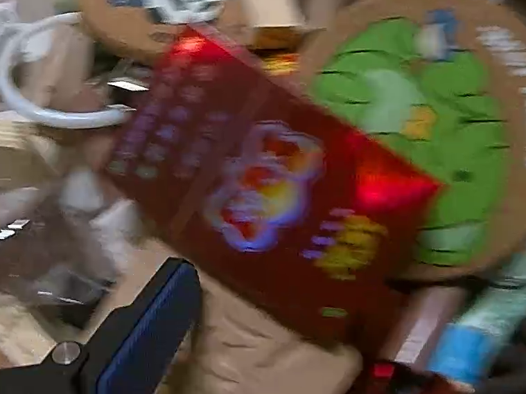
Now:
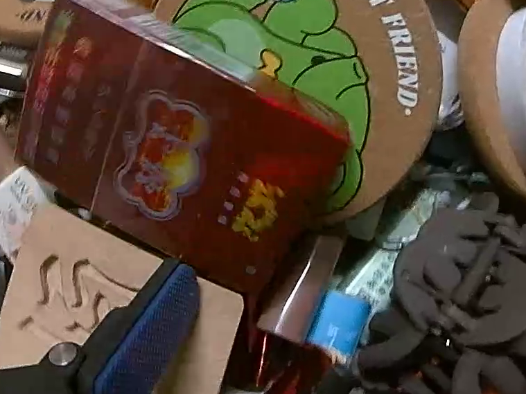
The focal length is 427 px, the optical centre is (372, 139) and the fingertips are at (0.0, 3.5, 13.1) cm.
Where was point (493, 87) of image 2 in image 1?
out of view
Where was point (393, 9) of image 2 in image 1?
out of view
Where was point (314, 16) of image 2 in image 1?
[466, 78]
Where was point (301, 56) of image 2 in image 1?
[452, 115]
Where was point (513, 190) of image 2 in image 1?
out of view
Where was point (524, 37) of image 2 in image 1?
out of view
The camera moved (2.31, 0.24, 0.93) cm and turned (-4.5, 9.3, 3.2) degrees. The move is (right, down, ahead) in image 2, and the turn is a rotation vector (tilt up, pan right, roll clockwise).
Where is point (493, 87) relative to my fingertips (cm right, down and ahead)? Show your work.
Match in image 1: out of view, so can't triangulate
Estimated depth: about 14.5 cm
Right of the camera = (x - centre x) * depth / focal length = (493 - 372) * 14.5 / 427 = 4.1 cm
Down from the camera = (y - centre y) * depth / focal length = (87 - 139) * 14.5 / 427 = -1.8 cm
From the fingertips = (right, down, depth) - fingertips = (4.1, -1.8, 14.5) - (0.0, 3.5, 13.1) = (4.1, -5.3, 1.4) cm
Is that point where the fingertips would close? no
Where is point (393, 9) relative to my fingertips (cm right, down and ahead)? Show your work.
Match in image 1: out of view, so can't triangulate
Estimated depth: about 12.1 cm
Right of the camera = (x - centre x) * depth / focal length = (393 - 372) * 12.1 / 427 = 0.6 cm
Down from the camera = (y - centre y) * depth / focal length = (9 - 139) * 12.1 / 427 = -3.7 cm
From the fingertips = (right, down, depth) - fingertips = (0.6, -3.7, 12.1) - (0.0, 3.5, 13.1) = (0.6, -7.2, -1.0) cm
Is that point where the fingertips would close? no
